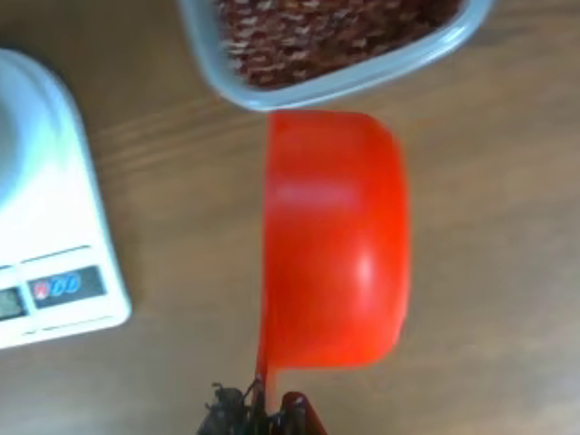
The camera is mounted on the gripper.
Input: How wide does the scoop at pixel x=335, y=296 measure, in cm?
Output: 2.9 centimeters
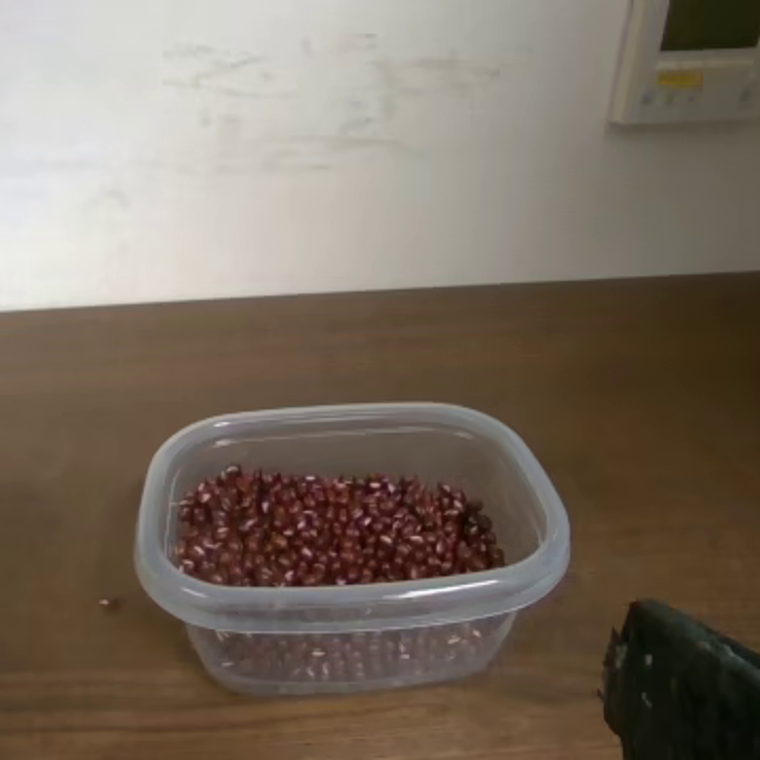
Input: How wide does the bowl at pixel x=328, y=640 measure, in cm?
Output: 15.3 centimeters
